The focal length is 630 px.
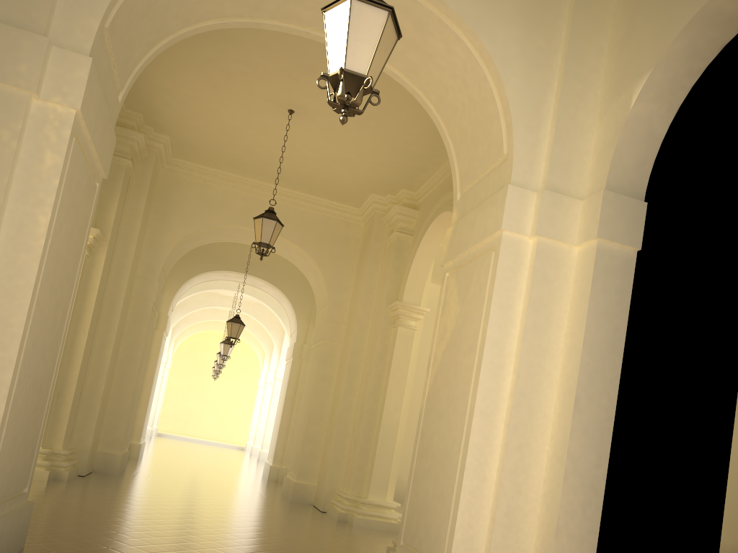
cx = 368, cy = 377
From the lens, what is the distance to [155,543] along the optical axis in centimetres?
695

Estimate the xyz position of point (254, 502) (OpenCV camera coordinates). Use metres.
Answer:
(-2.20, 2.43, 12.15)

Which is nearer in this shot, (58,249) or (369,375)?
(58,249)

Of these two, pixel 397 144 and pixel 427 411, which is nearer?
pixel 427 411

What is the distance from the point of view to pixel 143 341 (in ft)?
42.2

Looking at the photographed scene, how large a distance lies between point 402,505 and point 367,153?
9902 millimetres

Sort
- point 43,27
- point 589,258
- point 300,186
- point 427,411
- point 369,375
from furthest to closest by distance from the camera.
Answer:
1. point 300,186
2. point 369,375
3. point 427,411
4. point 589,258
5. point 43,27

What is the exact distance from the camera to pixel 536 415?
5.53 meters

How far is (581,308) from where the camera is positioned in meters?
5.47

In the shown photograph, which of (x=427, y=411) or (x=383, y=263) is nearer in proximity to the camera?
(x=427, y=411)

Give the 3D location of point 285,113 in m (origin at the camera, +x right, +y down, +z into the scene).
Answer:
(-1.38, -4.35, 10.41)

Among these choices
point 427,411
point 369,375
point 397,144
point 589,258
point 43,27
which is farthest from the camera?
point 369,375

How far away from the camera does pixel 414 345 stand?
41.1 ft

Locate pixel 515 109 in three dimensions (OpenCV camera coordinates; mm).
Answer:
(1339, -2449, 5762)

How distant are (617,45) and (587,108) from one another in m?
0.61

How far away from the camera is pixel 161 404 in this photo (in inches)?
1302

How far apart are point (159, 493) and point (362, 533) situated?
11.9 ft

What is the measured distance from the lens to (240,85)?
9.79 meters

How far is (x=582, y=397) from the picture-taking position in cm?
532

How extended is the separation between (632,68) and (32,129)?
4.91 meters

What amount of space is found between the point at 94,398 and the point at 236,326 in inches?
198

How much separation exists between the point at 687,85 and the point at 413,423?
14352 millimetres

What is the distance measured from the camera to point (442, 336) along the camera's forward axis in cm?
661
